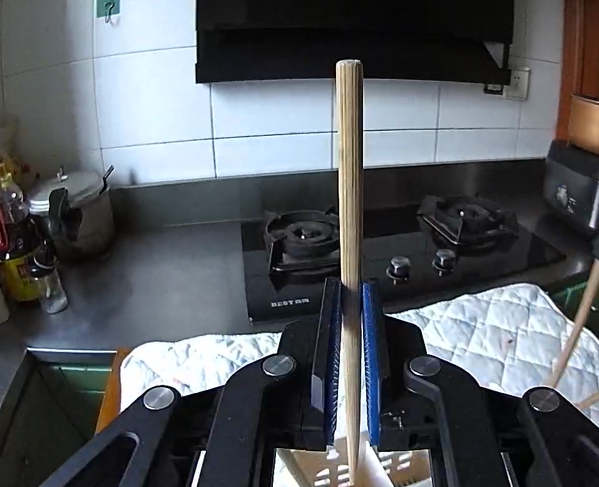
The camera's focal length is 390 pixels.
**If you stretched a string from point <355, 409> straight to point <149, 84>, how long would it be?**
973mm

**Point <551, 238> or point <355, 409>: which one is nearer the camera?**
point <355, 409>

**Point <519, 309> to point <484, 2>, how far?**
827mm

**Depth-wise, point <519, 309> or point <484, 2>: which comes first?**
point <519, 309>

**Let me know whether point <86, 173> is farther from the camera than 500mm. Return a boolean.**
true

**How much distance separates the camera from point <328, 141>?**
1039mm

**From the camera, how far is point <149, 84>?**
891mm

